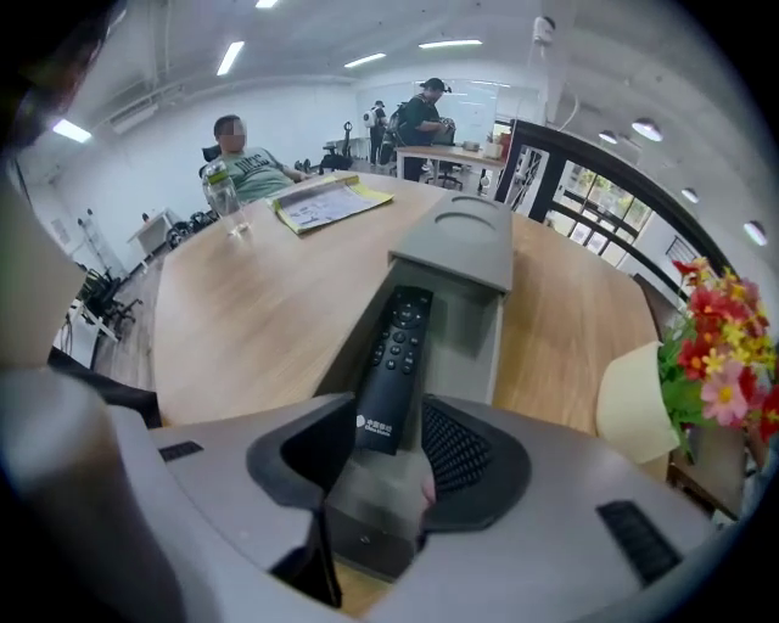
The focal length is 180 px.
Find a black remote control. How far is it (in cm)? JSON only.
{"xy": [396, 358], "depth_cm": 14.3}
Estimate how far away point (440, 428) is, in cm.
8.7
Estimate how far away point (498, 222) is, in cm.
21.9
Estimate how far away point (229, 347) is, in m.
0.18
